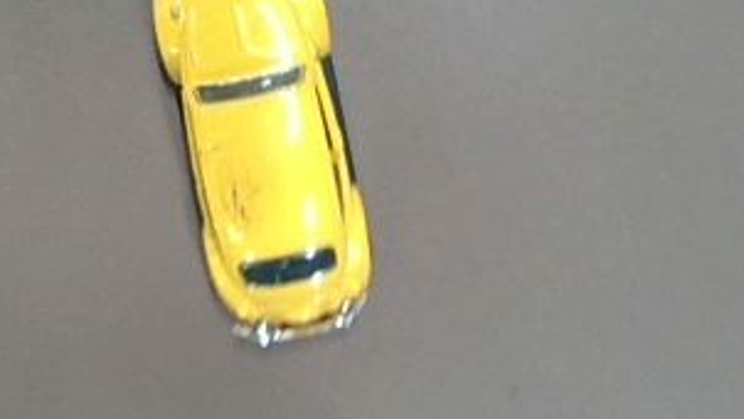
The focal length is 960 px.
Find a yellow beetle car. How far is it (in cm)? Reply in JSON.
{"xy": [240, 20], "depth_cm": 24.6}
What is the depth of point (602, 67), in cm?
27.8
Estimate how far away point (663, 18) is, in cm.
27.7
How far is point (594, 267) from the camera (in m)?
0.283
